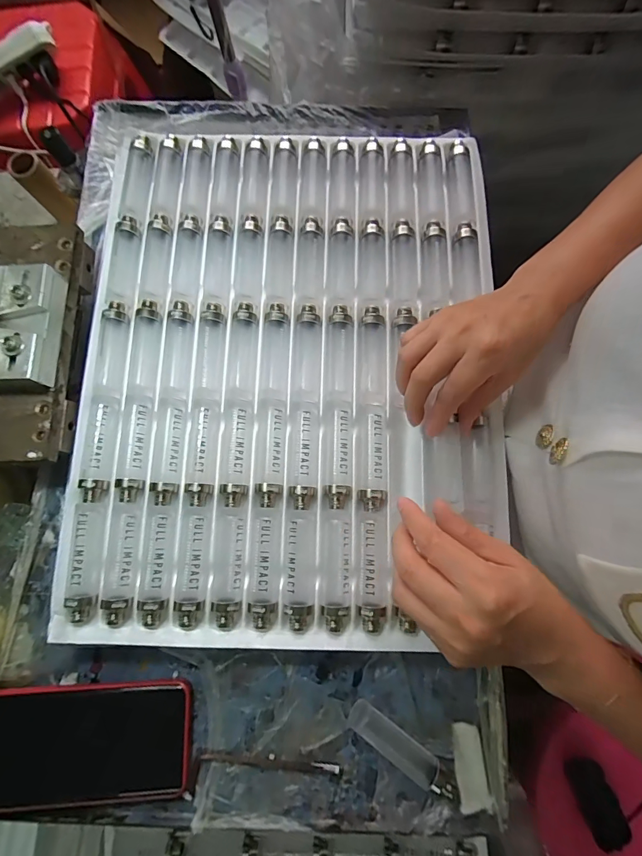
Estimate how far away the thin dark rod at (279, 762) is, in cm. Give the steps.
Edges: (197, 756), (343, 769)
True span ≈ 11.1 cm
Span in pixels = √((343 − 197)² + (769 − 756)²) = 147 px
Focal length ≈ 390 px
Distance = focal length × true span / span in pixels = 390 × 11.1 / 147 = 29.4 cm
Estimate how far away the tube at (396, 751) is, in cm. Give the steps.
Edges: (350, 710), (458, 795)
True span ≈ 10.2 cm
Span in pixels = √((458 − 350)² + (795 − 710)²) = 137 px
Distance = focal length × true span / span in pixels = 390 × 10.2 / 137 = 29.0 cm
